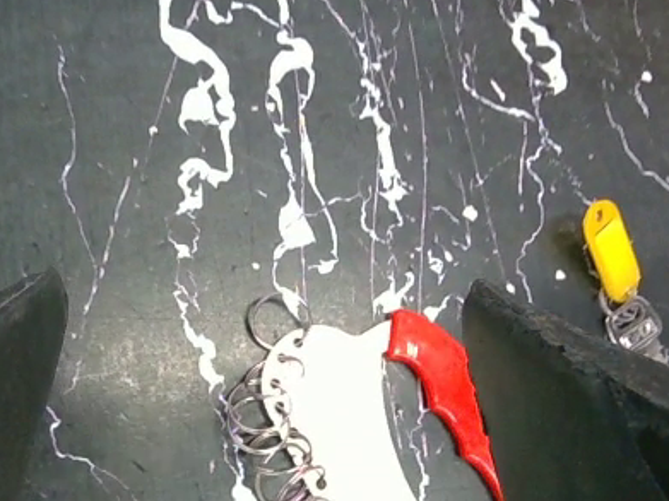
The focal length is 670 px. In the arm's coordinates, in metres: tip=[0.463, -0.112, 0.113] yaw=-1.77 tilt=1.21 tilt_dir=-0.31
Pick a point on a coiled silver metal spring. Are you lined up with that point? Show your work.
Coiled silver metal spring: pixel (274, 450)
Spot straight below the gripper: (186, 345)
Offset right in the image ≈ 0.033 m
Offset up in the image ≈ -0.035 m
Image right, in the arm's axes = (cos(yaw), sin(yaw)) = (cos(-1.77), sin(-1.77)) = (-0.198, -0.980)
Image up, in the arm's axes = (-sin(yaw), cos(yaw)) = (0.980, -0.198)
Move = offset right × image right + offset up × image up = 0.033 × (-0.198, -0.980) + (-0.035) × (0.980, -0.198) = (-0.041, -0.025) m
Goal = tip + move = (0.463, -0.112) + (-0.041, -0.025) = (0.422, -0.137) m
Distance to move = √((-0.041)² + (-0.025)²) = 0.048 m
Lined up (within 0.02 m)? 0.048 ≥ 0.02, so no
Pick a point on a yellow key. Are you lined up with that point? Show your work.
Yellow key: pixel (606, 229)
Spot straight below the gripper: (186, 345)
Offset right in the image ≈ 0.175 m
Offset up in the image ≈ 0.054 m
Image right, in the arm's axes = (cos(yaw), sin(yaw)) = (cos(-1.77), sin(-1.77)) = (-0.198, -0.980)
Image up, in the arm's axes = (-sin(yaw), cos(yaw)) = (0.980, -0.198)
Move = offset right × image right + offset up × image up = 0.175 × (-0.198, -0.980) + 0.054 × (0.980, -0.198) = (0.018, -0.182) m
Goal = tip + move = (0.463, -0.112) + (0.018, -0.182) = (0.481, -0.294) m
Distance to move = √(0.018² + (-0.182)²) = 0.183 m
Lined up (within 0.02 m)? 0.183 ≥ 0.02, so no
